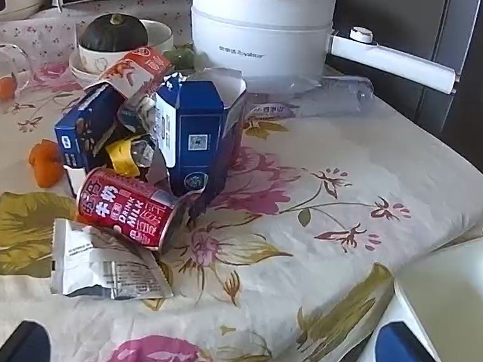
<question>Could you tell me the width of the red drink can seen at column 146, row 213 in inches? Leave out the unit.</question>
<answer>1.9</answer>
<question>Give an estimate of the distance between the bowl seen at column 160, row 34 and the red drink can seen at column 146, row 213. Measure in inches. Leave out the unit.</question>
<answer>15.5</answer>
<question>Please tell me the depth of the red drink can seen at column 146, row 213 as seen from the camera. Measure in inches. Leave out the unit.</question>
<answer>12.2</answer>
